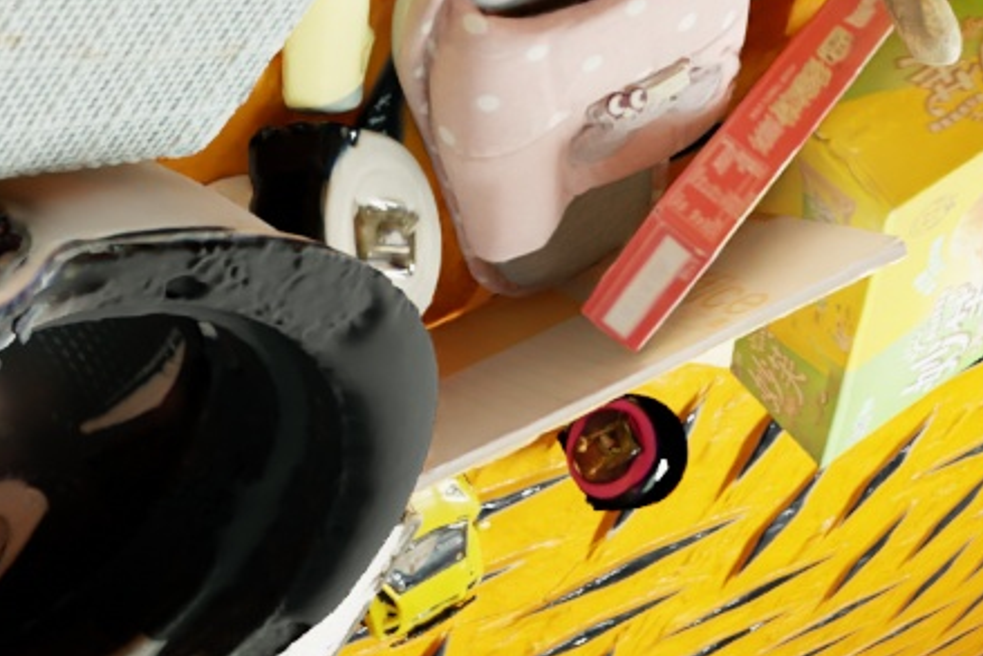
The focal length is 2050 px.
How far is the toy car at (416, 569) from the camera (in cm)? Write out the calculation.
Endpoints: (463, 478), (396, 642)
Physical size ≈ 8.3 cm
Apparent size = sqrt((463 - 396)^2 + (642 - 478)^2) = 177 px
Depth = focal length * physical size / apparent size = 2050 * 8.3 / 177 = 96.1 cm
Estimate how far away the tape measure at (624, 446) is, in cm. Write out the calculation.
Endpoints: (561, 446), (688, 446)
Physical size ≈ 6.1 cm
Apparent size = 688 - 561 = 127 px
Depth = focal length * physical size / apparent size = 2050 * 6.1 / 127 = 98.5 cm
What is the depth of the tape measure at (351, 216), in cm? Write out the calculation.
Endpoints: (249, 144), (442, 254)
Physical size ≈ 6.8 cm
Apparent size = sqrt((442 - 249)^2 + (254 - 144)^2) = 222 px
Depth = focal length * physical size / apparent size = 2050 * 6.8 / 222 = 62.8 cm
